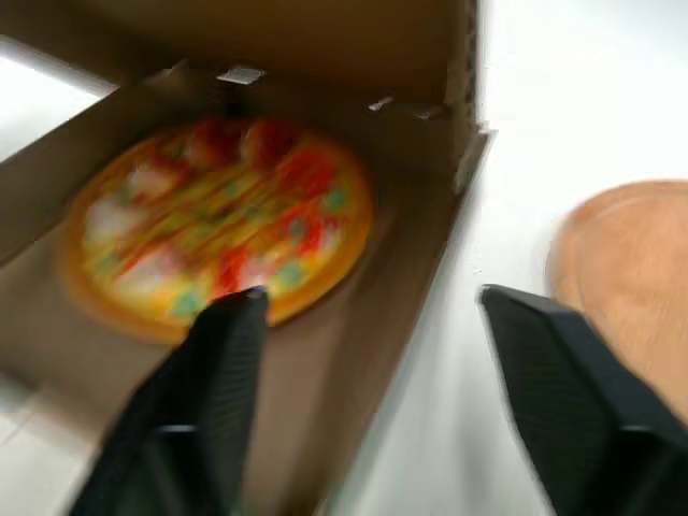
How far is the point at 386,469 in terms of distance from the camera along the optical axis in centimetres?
15.8

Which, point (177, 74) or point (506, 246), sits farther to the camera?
point (177, 74)

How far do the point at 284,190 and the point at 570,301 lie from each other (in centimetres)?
16.0

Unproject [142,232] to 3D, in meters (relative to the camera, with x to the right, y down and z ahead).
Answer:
(-0.111, -0.015, 0.230)

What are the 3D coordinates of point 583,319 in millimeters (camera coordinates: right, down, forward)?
(42, 11, 75)

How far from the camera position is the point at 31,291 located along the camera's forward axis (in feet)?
0.726

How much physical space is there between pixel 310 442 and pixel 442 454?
0.169ft

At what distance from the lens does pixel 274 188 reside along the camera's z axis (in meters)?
0.248

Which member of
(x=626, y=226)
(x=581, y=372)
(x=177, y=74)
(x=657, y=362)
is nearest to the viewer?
(x=581, y=372)

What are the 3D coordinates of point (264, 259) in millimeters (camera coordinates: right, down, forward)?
(-40, 0, 213)

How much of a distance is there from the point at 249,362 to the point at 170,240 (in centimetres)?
16.4

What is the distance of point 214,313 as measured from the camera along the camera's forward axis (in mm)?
83

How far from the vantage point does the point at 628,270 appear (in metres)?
0.204

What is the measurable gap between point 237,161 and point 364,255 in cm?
10.5

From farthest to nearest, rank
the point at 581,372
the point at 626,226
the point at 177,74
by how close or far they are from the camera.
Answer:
the point at 177,74, the point at 626,226, the point at 581,372

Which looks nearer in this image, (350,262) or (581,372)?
(581,372)

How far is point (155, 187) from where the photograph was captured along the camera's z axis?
0.251 metres

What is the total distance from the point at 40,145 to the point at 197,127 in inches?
3.44

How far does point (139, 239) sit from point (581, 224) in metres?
0.236

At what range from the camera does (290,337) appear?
0.200 m

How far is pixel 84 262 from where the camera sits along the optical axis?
218 millimetres

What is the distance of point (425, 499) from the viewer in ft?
0.494

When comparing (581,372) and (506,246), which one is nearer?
(581,372)
